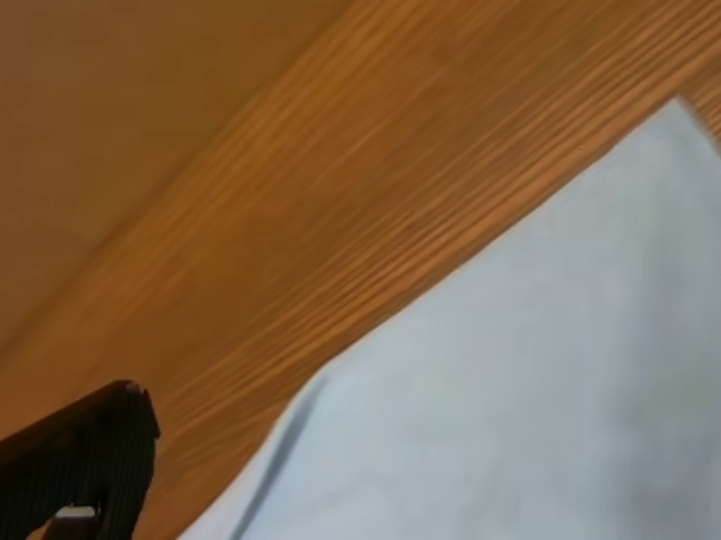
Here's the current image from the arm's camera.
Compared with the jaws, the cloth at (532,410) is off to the right.
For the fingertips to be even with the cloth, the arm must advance 12 centimeters.
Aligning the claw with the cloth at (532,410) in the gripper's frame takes 3 centimeters to the right and 12 centimeters down.
